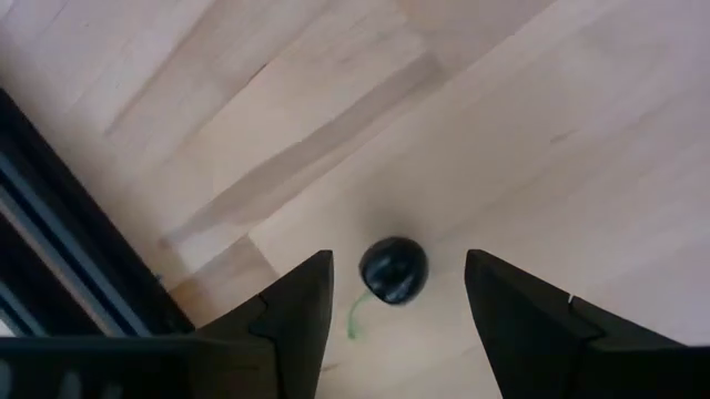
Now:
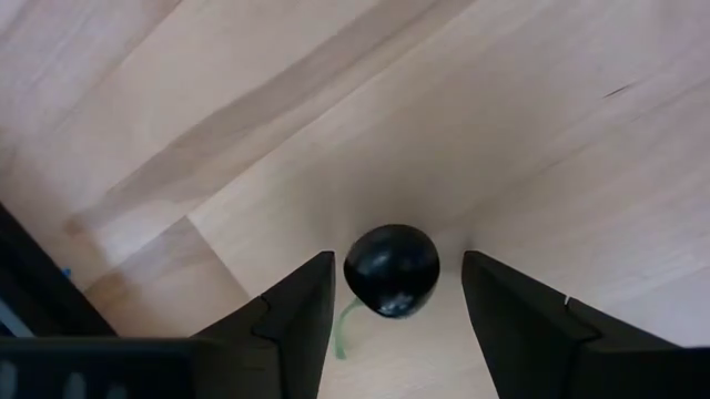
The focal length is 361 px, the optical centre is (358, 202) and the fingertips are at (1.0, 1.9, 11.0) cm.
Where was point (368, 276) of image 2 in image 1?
[376, 273]
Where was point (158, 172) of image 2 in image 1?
[227, 202]
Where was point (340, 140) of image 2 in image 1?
[362, 174]
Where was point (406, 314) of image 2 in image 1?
[405, 301]
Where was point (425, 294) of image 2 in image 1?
[418, 285]
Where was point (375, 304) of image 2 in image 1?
[382, 294]
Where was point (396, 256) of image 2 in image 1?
[395, 257]
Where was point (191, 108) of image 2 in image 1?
[253, 155]
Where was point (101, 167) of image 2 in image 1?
[186, 200]
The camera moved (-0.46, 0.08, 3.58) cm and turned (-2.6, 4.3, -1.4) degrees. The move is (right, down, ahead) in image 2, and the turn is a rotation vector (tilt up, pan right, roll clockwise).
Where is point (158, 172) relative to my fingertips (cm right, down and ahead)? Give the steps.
In image 1: (227, 202)
Lens distortion: small
Corrected for the turn = (227, 202) rotated by (2.6, -4.3, 1.4) degrees = (195, 182)
Shift in x = 195 - 158 = 37 px
Pixels from centre = 195 - 358 = -163 px
Depth = (focal length × move right - pixels from centre × move ahead) / shift = (361 × (-0.46) - (-163) × 3.58) / 37 = (-166.06 - (-583.54)) / 37 = 417.48 / 37 = 11.3 cm
Right of the camera = (x - centre x) × depth / focal length = (158 - 358) × 11.3 / 361 = -6.3 cm
Down from the camera = (y - centre y) × depth / focal length = (172 - 202) × 11.3 / 361 = -0.9 cm
Offset = (right, down, depth) - fingertips = (-6.3, -0.9, 11.3) - (1.0, 1.9, 11.0) = (-7.3, -2.8, 0.3) cm
Would closing now pinch that exact spot? no
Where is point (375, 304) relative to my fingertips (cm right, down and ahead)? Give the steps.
In image 1: (382, 294)
Lens distortion: small
Corrected for the turn = (382, 294) rotated by (2.6, -4.3, 1.4) degrees = (353, 277)
Shift in y = 277 - 304 = -27 px
Pixels from centre = 277 - 202 = 75 px
Depth = (focal length × move down - pixels from centre × move ahead) / shift = (361 × 0.08 - 75 × 3.58) / (-27) = (28.88 - 268.5) / (-27) = -239.62 / (-27) = 8.9 cm
Right of the camera = (x - centre x) × depth / focal length = (375 - 358) × 8.9 / 361 = 0.4 cm
Down from the camera = (y - centre y) × depth / focal length = (304 - 202) × 8.9 / 361 = 2.5 cm
Offset = (right, down, depth) - fingertips = (0.4, 2.5, 8.9) - (1.0, 1.9, 11.0) = (-0.6, 0.6, -2.1) cm
Would closing now pinch that exact spot? yes
